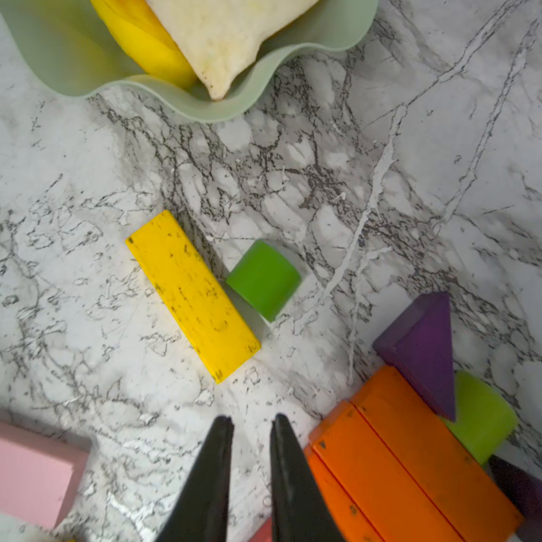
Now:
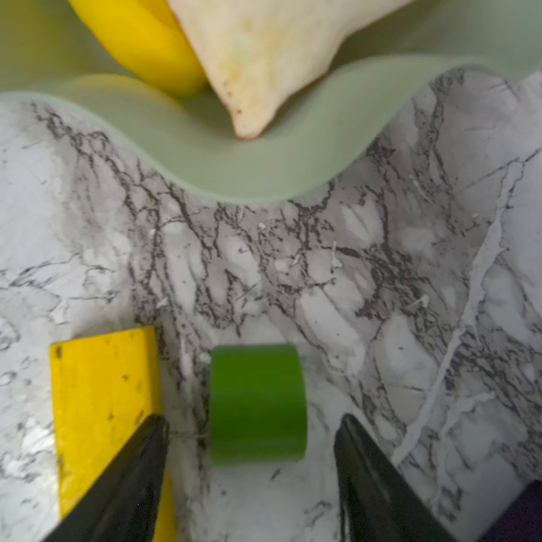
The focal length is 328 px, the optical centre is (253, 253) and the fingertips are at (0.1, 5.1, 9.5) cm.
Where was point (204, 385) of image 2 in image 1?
[209, 253]
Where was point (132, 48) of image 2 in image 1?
[154, 62]
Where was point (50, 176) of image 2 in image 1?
[112, 144]
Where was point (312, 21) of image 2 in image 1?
[243, 36]
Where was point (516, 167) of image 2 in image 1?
[402, 108]
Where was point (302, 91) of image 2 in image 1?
[243, 72]
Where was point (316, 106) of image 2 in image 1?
[251, 78]
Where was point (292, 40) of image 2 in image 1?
[234, 47]
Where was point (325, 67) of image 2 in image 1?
[254, 58]
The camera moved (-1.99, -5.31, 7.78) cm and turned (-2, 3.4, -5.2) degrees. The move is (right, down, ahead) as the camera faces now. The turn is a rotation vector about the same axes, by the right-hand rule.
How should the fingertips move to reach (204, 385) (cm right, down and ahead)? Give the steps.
Match in image 1: (209, 253)
Lens distortion: small
With the camera's turn undone = (209, 253) rotated by (2, -3.4, 5.2) degrees = (190, 237)
Disparity in y = 237 - 385 = -148 px
Pixels from centre = 237 - 253 = -16 px
Depth = (focal length * move down - pixels from centre * move ahead) / disparity = (328 * (-5.31) - (-16) * 7.78) / (-148) = (-1741.68 - (-124.48)) / (-148) = -1617.2 / (-148) = 10.9 cm
Right of the camera ≈ -1.6 cm
Down from the camera ≈ 4.1 cm
From the fingertips = (right, down, depth) - fingertips = (-1.6, 4.1, 10.9) - (0.1, 5.1, 9.5) = (-1.7, -1.0, 1.4) cm
Between the fingers? no
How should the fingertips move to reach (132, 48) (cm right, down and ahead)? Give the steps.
Match in image 1: (154, 62)
Lens distortion: small, but non-square pixels can throw off triangulation
Depth by eye ≈ 9.3 cm
Right of the camera ≈ -3.4 cm
Down from the camera ≈ -5.4 cm
From the fingertips = (right, down, depth) - fingertips = (-3.4, -5.4, 9.3) - (0.1, 5.1, 9.5) = (-3.5, -10.5, -0.2) cm
Between the fingers? no
